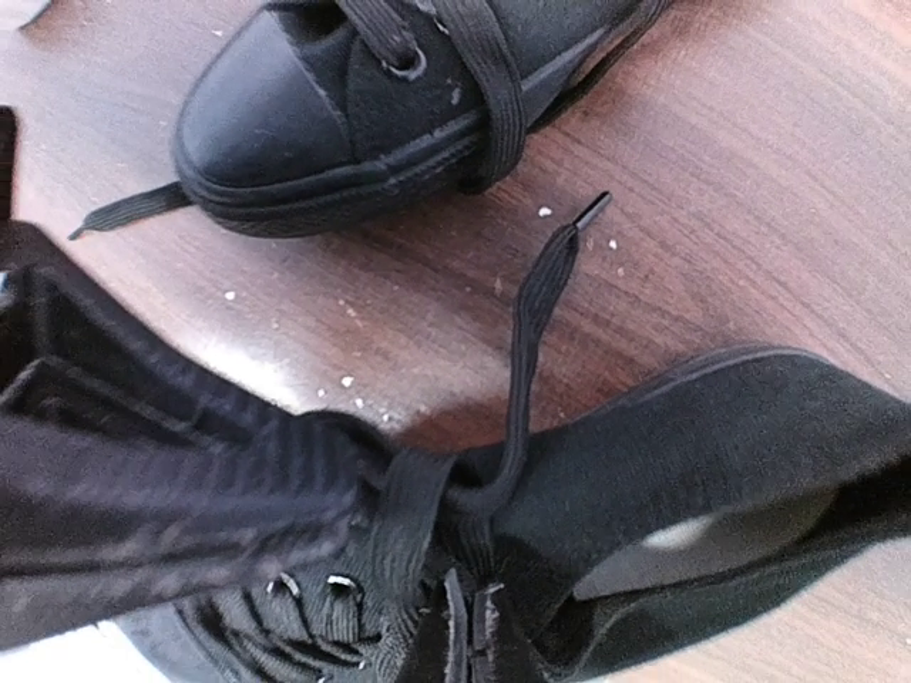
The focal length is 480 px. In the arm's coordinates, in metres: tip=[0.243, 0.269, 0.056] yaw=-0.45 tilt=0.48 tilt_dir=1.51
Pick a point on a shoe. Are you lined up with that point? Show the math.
Shoe: pixel (343, 110)
Where the gripper would land: (501, 524)
Offset right in the image ~ -0.026 m
Offset up in the image ~ 0.107 m
Image right, in the arm's axes = (cos(yaw), sin(yaw)) = (cos(-0.45), sin(-0.45)) = (0.900, -0.435)
Image up, in the arm's axes = (-sin(yaw), cos(yaw)) = (0.435, 0.900)
Move = offset right * image right + offset up * image up = -0.026 * (0.900, -0.435) + 0.107 * (0.435, 0.900) = (0.023, 0.108) m
Target = tip + move = (0.243, 0.269) + (0.023, 0.108) = (0.266, 0.377) m
Distance to move = sqrt(0.023**2 + 0.108**2) = 0.110 m
Lined up (within 0.02 m)? 0.110 >= 0.02, so no
